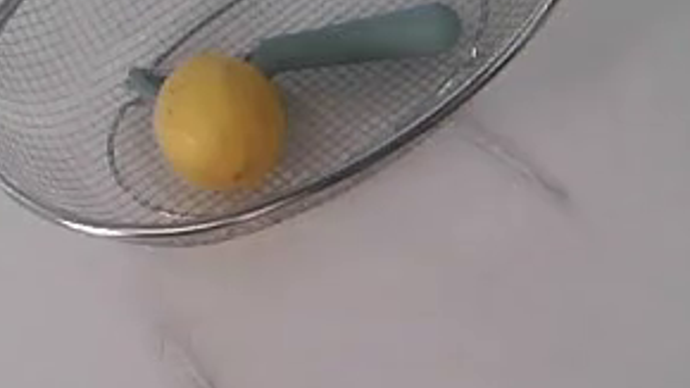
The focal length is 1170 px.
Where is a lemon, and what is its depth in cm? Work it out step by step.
Pixel: (222, 120)
Edge pixels: (220, 53), (220, 189)
Size in the image = 189 - 53 = 136 px
Real size ≈ 6.1 cm
Distance = focal length × real size / size in the image = 1170 × 6.1 / 136 = 52.5 cm
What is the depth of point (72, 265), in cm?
53.9
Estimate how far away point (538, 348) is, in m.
0.478
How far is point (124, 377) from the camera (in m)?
0.500
